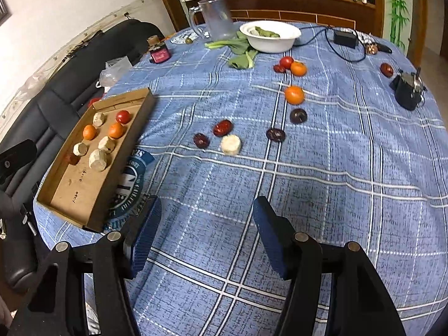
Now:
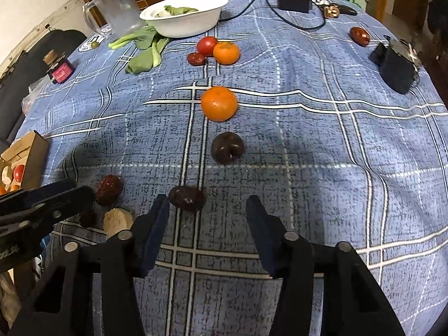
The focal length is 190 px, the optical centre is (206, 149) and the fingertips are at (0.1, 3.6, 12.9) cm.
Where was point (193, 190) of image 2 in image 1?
[280, 130]
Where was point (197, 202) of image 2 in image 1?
[281, 137]
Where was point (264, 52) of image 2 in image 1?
[321, 72]
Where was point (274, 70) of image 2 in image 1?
[325, 83]
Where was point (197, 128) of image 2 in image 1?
[281, 106]
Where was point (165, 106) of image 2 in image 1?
[263, 91]
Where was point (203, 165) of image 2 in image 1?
[284, 123]
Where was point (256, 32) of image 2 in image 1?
[317, 59]
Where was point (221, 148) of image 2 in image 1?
[295, 115]
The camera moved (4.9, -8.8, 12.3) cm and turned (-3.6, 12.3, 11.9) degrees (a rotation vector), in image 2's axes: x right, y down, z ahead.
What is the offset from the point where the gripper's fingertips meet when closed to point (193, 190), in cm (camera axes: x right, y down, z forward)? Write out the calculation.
Same point in image 1: (280, 130)
Lens distortion: small
With the camera's turn undone = (280, 130) rotated by (3.6, -12.3, -11.9) degrees = (230, 109)
Disparity in y = 109 − 190 = -81 px
Pixels from centre = 109 − 149 = -40 px
Depth = (focal length × move down − pixels from centre × move ahead) ÷ disparity = (190 × (-8.8) − (-40) × 12.3) ÷ (-81) = (-1672 − (-492)) ÷ (-81) = -1180 ÷ (-81) = 14.6 cm
Right of the camera = (x − centre x) × depth ÷ focal length = (193 − 206) × 14.6 ÷ 190 = -1.0 cm
Down from the camera = (y − centre y) × depth ÷ focal length = (190 − 149) × 14.6 ÷ 190 = 3.2 cm
Offset = (right, down, depth) − fingertips = (-1.0, 3.2, 14.6) − (0.1, 3.6, 12.9) = (-1.1, -0.4, 1.7) cm
Would the fingertips close on that exact spot? no
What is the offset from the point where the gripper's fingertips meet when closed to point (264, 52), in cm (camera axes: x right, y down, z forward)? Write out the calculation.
Same point in image 1: (321, 72)
Lens distortion: too large to triangulate
Estimated depth ≈ 19.7 cm
Right of the camera ≈ 7.0 cm
Down from the camera ≈ -11.5 cm
Offset = (right, down, depth) − fingertips = (7.0, -11.5, 19.7) − (0.1, 3.6, 12.9) = (6.9, -15.1, 6.8) cm
Would the fingertips close on that exact spot? no
